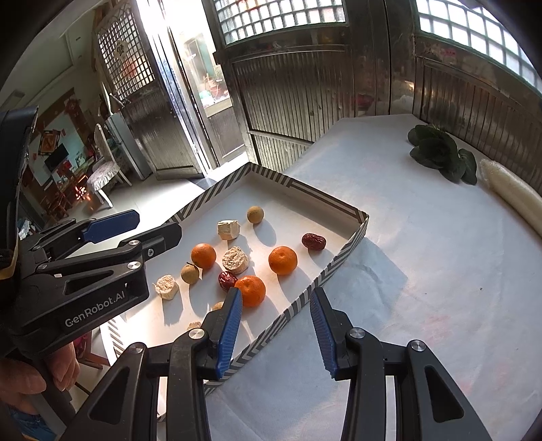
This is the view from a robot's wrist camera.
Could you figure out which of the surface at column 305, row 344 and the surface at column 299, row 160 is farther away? surface at column 299, row 160
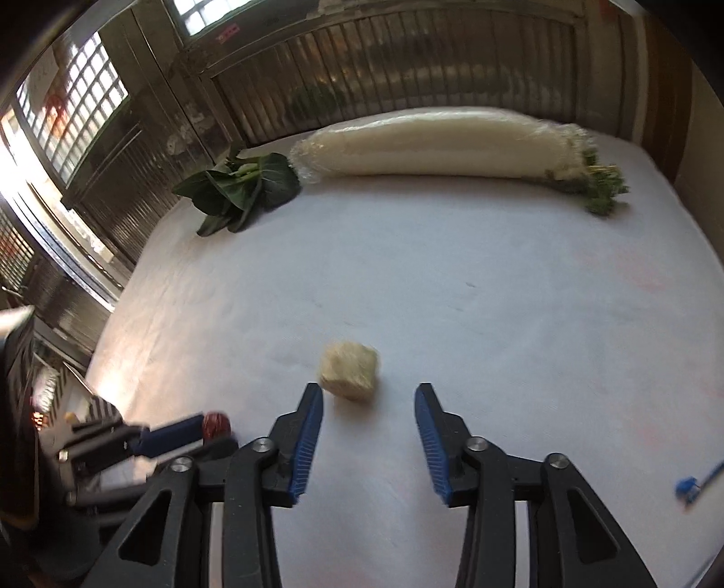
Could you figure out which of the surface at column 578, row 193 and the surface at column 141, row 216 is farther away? surface at column 141, row 216
